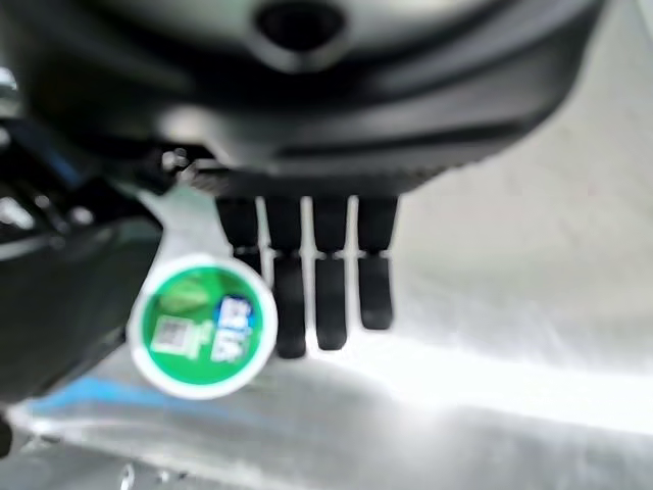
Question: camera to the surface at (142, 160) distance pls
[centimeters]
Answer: Roughly 6.2 cm from the viewpoint.

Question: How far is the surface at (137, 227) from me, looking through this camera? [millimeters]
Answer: The depth is 70 mm.

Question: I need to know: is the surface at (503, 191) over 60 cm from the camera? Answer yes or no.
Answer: no

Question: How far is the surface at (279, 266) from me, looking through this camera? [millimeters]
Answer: The depth is 126 mm.

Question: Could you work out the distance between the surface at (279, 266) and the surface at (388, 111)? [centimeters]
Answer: It comes to 8.8 cm.

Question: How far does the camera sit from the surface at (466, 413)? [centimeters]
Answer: Roughly 21.3 cm from the viewpoint.

